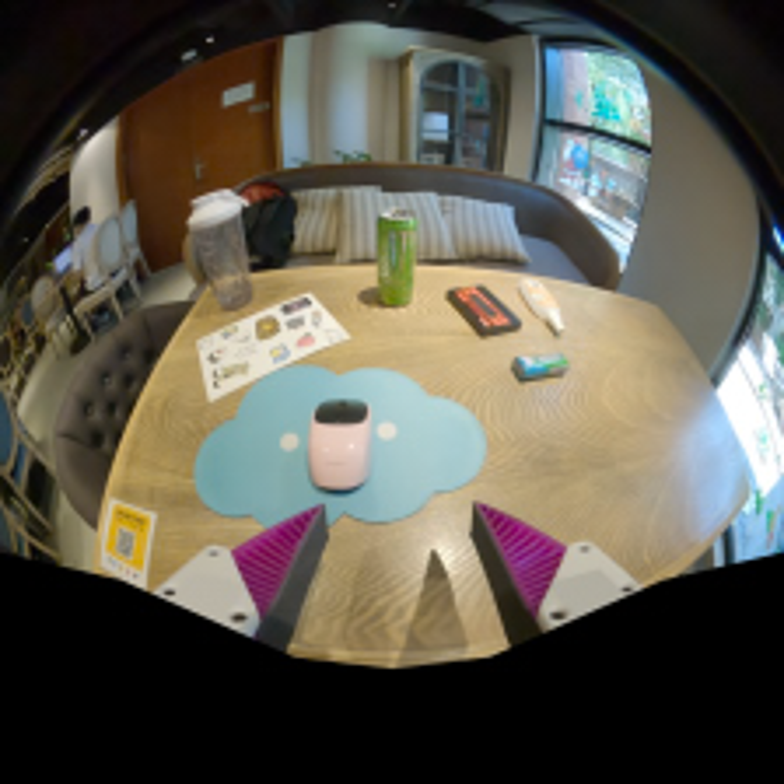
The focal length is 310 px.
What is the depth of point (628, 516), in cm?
24.1
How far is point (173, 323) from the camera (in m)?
0.623
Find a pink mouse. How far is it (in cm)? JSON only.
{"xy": [337, 446], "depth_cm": 27.3}
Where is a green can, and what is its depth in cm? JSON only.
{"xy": [397, 225], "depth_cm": 37.6}
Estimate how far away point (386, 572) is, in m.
0.227
